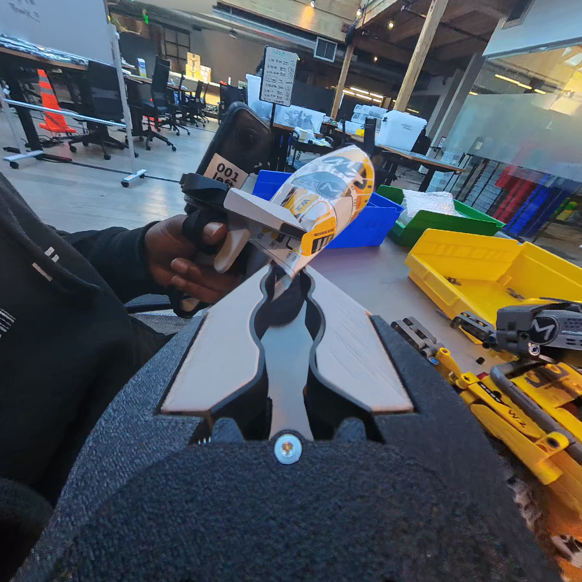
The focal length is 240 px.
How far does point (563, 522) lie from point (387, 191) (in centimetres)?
76.1

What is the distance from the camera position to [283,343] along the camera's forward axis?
0.990 ft

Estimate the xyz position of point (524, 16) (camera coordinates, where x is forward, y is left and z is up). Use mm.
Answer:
(3927, -3756, 4410)

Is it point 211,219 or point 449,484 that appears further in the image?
point 211,219

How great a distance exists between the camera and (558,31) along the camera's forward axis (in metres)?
3.461

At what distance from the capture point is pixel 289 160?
255.4 cm

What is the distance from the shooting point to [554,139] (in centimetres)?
345.3

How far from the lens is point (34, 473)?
11.8 centimetres

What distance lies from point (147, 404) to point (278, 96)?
2.393 meters

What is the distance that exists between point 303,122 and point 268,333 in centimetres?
284.9

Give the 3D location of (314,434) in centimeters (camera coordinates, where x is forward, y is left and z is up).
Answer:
(22.1, -2.2, -13.0)

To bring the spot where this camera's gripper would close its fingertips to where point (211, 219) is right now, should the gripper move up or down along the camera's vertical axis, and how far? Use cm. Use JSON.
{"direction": "up", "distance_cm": 4.0}

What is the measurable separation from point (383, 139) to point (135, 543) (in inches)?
184.52

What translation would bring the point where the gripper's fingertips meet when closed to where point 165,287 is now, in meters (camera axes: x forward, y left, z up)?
(0.092, 0.125, -0.011)

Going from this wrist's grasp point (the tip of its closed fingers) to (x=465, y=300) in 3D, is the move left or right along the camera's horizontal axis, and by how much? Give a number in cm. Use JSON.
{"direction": "right", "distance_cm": 26.9}

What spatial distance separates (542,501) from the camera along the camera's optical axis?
0.485ft

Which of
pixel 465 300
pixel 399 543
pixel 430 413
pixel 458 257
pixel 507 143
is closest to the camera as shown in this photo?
pixel 399 543

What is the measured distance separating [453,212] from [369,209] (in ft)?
1.082

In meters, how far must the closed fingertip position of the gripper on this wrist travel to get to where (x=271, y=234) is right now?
0.027

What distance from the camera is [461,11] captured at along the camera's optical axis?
432.7 centimetres

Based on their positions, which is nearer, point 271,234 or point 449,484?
point 449,484

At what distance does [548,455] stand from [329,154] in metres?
0.225

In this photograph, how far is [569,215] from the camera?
3.669 m

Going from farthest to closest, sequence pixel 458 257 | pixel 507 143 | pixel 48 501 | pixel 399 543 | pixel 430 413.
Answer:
pixel 507 143 > pixel 458 257 > pixel 48 501 > pixel 430 413 > pixel 399 543

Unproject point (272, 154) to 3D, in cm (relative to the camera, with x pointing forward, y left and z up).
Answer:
(280.4, 21.4, 156.4)

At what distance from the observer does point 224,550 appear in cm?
3.9

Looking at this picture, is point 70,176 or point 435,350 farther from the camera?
point 70,176
